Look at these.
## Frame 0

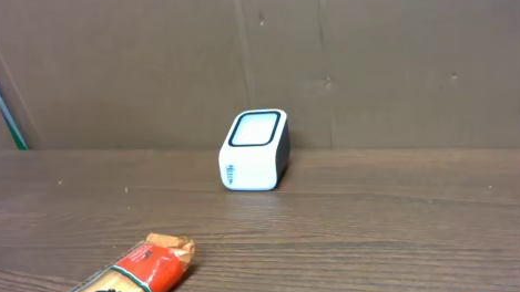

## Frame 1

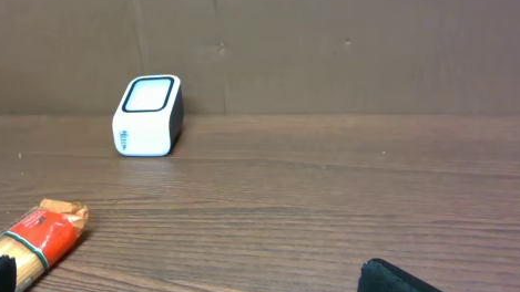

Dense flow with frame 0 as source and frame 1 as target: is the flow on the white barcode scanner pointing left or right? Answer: left
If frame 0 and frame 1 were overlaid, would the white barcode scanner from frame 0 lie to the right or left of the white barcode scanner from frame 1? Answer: right
